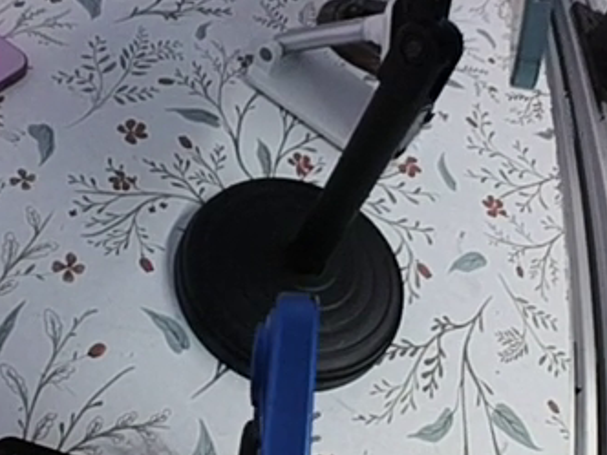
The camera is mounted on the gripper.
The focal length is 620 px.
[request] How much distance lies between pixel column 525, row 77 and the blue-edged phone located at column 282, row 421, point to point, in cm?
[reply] 12.6 centimetres
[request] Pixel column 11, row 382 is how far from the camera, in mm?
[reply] 226 millimetres
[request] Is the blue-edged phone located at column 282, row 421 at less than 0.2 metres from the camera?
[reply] yes
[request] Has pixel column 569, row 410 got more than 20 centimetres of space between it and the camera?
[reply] yes
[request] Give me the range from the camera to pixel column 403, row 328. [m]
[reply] 0.309 metres
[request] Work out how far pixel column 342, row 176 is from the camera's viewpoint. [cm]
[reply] 23.9 centimetres
